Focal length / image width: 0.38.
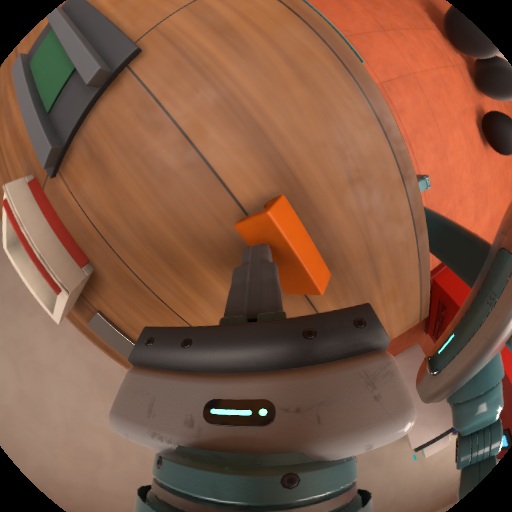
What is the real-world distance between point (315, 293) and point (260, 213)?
86 millimetres

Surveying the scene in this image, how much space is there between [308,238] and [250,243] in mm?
48

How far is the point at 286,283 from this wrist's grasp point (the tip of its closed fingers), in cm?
4.1

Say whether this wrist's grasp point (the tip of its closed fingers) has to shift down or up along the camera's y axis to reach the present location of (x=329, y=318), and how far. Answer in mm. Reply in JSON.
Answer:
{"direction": "down", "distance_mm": 18}

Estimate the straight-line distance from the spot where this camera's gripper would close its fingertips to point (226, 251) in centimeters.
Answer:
3.3

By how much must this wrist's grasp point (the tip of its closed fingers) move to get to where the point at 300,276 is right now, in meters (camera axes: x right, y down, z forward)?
(0.035, 0.014, 0.003)

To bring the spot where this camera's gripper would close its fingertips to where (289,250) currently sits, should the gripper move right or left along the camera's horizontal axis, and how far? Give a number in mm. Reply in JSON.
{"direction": "right", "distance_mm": 23}

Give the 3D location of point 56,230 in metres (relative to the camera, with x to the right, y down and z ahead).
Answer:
(-0.246, -0.031, 0.143)

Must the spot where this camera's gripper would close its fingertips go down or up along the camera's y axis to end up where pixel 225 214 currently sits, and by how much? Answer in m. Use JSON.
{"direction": "up", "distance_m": 0.037}

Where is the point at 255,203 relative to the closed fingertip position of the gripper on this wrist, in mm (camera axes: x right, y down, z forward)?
(-3, -45, -6)

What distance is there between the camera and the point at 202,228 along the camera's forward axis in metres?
0.16

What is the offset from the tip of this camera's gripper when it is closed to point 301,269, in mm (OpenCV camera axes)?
(34, 7, -4)

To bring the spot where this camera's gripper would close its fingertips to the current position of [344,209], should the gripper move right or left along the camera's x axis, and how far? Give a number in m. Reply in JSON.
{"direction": "right", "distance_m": 0.072}

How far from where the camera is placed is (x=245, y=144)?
0.12 metres

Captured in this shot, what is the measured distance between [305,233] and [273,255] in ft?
0.10

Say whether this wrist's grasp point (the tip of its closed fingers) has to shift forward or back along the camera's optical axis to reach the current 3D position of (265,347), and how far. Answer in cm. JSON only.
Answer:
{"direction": "back", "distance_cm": 9.8}

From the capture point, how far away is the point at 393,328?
0.23 m

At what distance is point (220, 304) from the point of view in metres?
0.20

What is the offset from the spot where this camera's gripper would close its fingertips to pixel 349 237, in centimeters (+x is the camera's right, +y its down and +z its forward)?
(8.2, -2.0, 0.6)

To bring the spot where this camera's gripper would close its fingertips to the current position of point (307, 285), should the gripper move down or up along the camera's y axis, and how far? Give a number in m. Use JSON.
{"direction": "down", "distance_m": 0.022}
